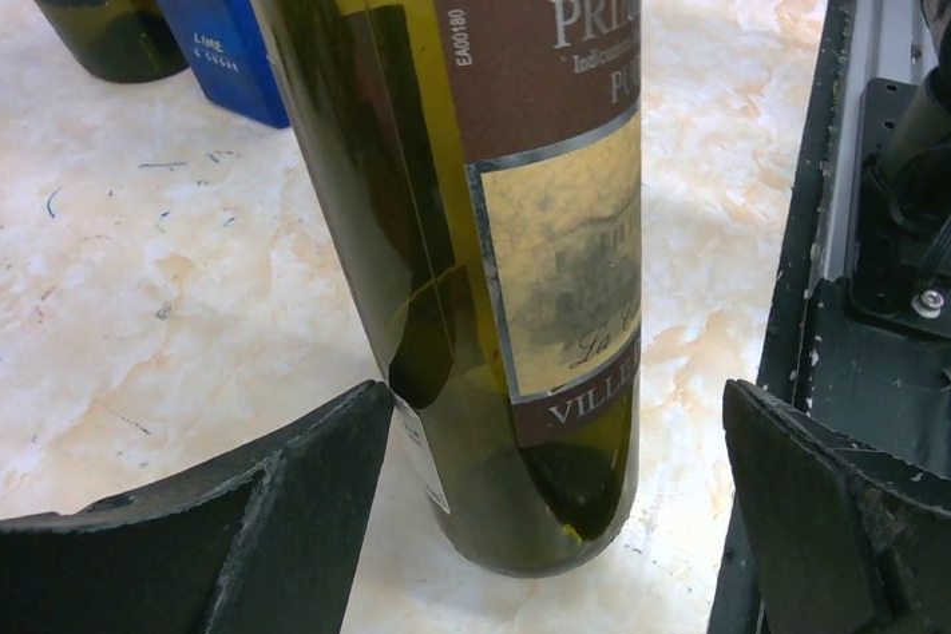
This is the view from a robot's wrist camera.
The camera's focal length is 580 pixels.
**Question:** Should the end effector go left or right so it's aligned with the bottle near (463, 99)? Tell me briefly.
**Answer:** Left.

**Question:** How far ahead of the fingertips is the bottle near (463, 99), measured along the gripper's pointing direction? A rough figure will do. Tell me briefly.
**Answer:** 5 mm from the fingertips.

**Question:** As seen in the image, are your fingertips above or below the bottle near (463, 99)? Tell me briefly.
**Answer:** In the image, the fingertips are below the bottle near (463, 99).

